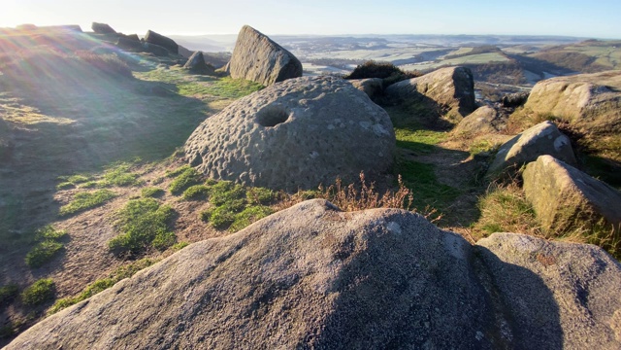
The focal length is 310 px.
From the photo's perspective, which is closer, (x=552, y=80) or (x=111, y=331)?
(x=111, y=331)

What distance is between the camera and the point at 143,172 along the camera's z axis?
11.2 meters

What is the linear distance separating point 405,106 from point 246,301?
1779 centimetres

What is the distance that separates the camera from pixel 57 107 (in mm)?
16422

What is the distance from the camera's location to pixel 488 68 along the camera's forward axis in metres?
76.0

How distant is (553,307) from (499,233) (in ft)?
4.35

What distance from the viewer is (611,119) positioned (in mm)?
9914

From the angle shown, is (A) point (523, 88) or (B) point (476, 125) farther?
(A) point (523, 88)

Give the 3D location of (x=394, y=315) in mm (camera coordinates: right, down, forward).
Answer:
(883, 1474, 3307)

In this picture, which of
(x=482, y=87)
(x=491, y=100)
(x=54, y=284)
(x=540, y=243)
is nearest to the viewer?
(x=540, y=243)

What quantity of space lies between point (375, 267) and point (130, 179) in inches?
384

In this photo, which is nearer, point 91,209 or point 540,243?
point 540,243

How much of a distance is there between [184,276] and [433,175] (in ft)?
28.7

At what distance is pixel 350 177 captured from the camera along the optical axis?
30.6ft

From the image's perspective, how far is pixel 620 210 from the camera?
6086mm

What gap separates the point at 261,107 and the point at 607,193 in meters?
9.27

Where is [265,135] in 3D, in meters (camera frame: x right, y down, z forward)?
(-1.39, -1.21, 9.71)

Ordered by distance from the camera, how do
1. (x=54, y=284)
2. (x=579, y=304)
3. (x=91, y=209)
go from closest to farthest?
(x=579, y=304), (x=54, y=284), (x=91, y=209)

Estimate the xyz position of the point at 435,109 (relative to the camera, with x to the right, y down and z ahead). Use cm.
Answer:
(701, -368, 1769)

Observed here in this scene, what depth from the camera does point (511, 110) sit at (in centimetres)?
1546

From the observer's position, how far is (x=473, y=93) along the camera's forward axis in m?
17.8

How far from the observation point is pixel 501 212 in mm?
7383

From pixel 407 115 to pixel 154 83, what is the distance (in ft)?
62.7
